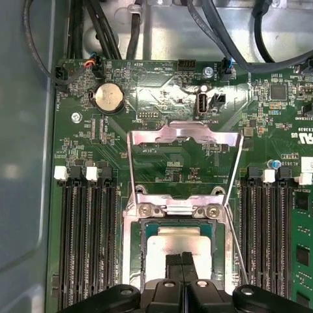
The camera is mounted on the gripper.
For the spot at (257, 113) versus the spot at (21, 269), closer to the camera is the spot at (21, 269).
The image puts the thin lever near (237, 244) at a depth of 176 mm.
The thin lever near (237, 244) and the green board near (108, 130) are 121 mm apart.
